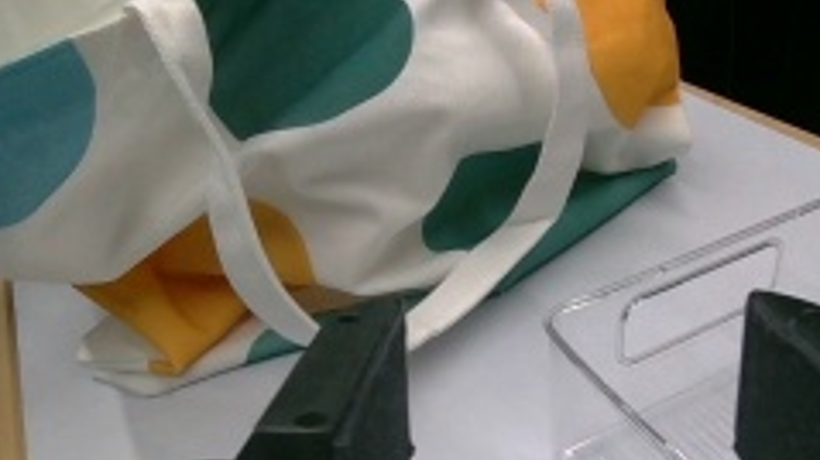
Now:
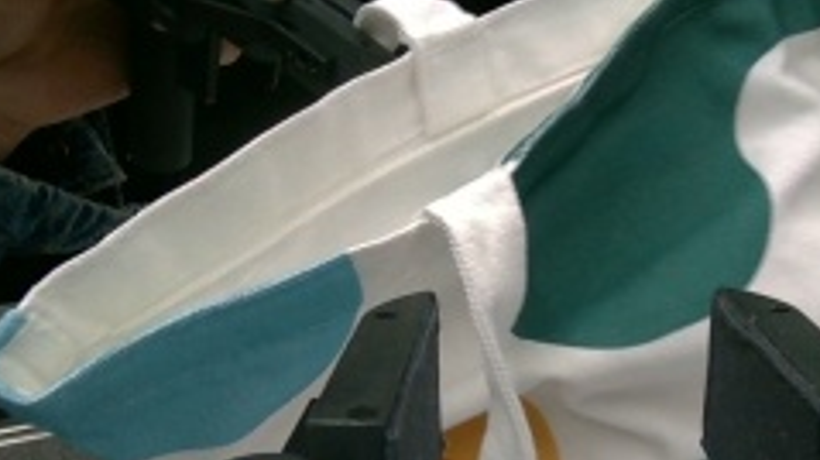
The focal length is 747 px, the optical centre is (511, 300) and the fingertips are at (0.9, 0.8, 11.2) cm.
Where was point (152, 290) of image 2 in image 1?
out of view
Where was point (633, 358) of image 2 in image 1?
[323, 132]
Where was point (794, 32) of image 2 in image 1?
out of view
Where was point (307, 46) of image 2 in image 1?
out of view
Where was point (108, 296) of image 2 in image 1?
out of view
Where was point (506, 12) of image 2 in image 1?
out of view
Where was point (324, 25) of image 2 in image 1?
out of view
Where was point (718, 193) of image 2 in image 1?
[375, 15]
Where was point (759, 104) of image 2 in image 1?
out of view
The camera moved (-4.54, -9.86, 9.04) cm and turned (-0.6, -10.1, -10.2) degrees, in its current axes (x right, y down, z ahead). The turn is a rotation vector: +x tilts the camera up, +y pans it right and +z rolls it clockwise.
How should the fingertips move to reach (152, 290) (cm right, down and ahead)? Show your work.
In image 1: out of view, so can't triangulate
Depth ≈ 18.3 cm
Right of the camera = (x - centre x) * depth / focal length = (152 - 511) * 18.3 / 747 = -8.8 cm
Down from the camera = (y - centre y) * depth / focal length = (290 - 300) * 18.3 / 747 = -0.2 cm
From the fingertips = (right, down, depth) - fingertips = (-8.8, -0.2, 18.3) - (0.9, 0.8, 11.2) = (-9.7, -1.0, 7.1) cm
Between the fingers? no
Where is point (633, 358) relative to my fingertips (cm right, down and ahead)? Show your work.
In image 1: (323, 132)
Lens distortion: small
Without the rotation = (323, 132) rotated by (0.6, 10.1, 10.2) degrees = (490, 110)
Parallax in y = 110 - 358 = -248 px
Pixels from centre = 110 - 300 = -190 px
Depth = (focal length * move down - pixels from centre * move ahead) / parallax = (747 * (-9.86) - (-190) * 9.04) / (-248) = (-7365.42 - (-1717.6)) / (-248) = -5647.82 / (-248) = 22.8 cm
Right of the camera = (x - centre x) * depth / focal length = (633 - 511) * 22.8 / 747 = 3.7 cm
Down from the camera = (y - centre y) * depth / focal length = (358 - 300) * 22.8 / 747 = 1.8 cm
From the fingertips = (right, down, depth) - fingertips = (3.7, 1.8, 22.8) - (0.9, 0.8, 11.2) = (2.8, 1.0, 11.6) cm
Between the fingers? no
